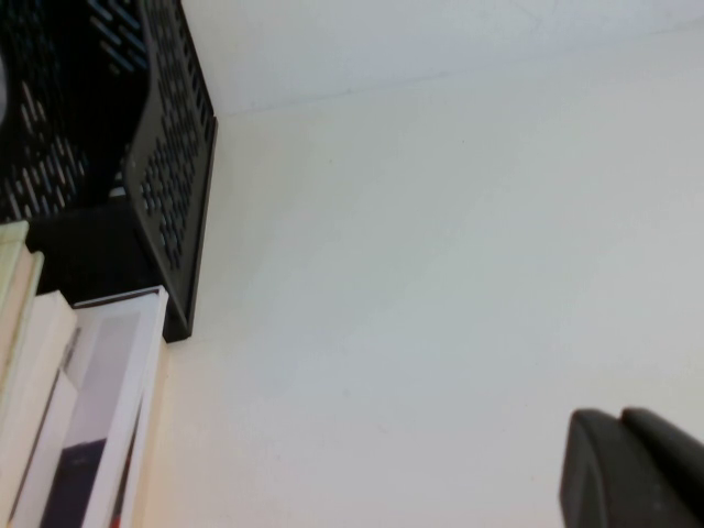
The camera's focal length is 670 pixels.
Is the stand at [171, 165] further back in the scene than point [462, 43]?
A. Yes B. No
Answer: B
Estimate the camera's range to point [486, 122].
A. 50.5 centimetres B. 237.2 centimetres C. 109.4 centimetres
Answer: A
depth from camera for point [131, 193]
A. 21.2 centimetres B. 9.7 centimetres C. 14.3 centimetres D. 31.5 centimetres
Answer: D
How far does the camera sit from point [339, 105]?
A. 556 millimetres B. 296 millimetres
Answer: A
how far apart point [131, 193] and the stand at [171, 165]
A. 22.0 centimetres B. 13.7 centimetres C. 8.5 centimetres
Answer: C
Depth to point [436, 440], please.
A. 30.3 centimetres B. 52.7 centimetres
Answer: A
